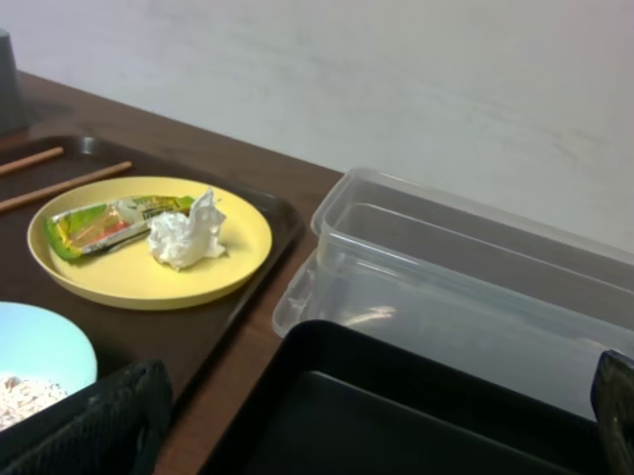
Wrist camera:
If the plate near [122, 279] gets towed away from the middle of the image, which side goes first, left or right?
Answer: Left.
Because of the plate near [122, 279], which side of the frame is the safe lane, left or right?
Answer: Right.
